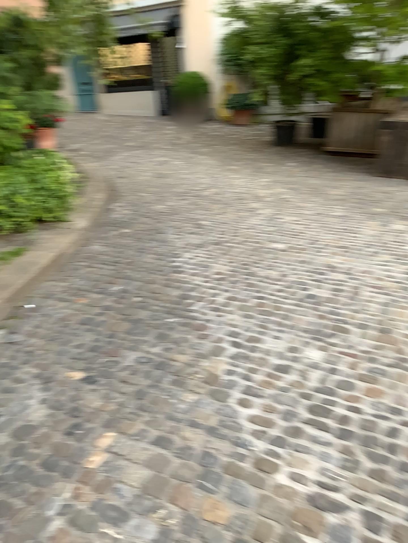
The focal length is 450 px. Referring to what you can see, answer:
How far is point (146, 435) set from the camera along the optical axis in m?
2.02

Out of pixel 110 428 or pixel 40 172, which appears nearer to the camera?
pixel 110 428

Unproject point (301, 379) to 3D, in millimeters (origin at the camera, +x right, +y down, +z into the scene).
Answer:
(498, 565, 2332)

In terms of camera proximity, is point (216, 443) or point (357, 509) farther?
point (216, 443)

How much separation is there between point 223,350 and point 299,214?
2.60m

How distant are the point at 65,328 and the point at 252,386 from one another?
4.41ft

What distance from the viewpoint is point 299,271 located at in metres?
3.52

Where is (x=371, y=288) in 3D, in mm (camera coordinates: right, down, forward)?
(1191, 133, 3234)

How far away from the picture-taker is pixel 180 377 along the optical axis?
2389mm

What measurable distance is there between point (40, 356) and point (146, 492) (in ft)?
4.13

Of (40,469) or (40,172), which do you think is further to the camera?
(40,172)

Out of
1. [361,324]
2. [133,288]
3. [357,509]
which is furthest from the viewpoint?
[133,288]

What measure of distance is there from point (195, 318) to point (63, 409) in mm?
1030

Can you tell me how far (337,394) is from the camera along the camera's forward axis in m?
2.22

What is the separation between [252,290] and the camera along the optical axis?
3260 millimetres

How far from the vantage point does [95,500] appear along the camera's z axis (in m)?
1.72

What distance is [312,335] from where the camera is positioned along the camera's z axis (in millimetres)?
2705

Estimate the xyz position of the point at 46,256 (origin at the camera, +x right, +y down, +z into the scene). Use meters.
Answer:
(-1.35, -0.11, 3.89)

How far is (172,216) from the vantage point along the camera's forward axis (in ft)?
16.0

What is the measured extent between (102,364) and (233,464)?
1022 mm

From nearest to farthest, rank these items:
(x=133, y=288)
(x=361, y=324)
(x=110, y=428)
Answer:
(x=110, y=428), (x=361, y=324), (x=133, y=288)

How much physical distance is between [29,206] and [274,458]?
324 centimetres

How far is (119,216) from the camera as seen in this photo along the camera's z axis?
16.2 feet
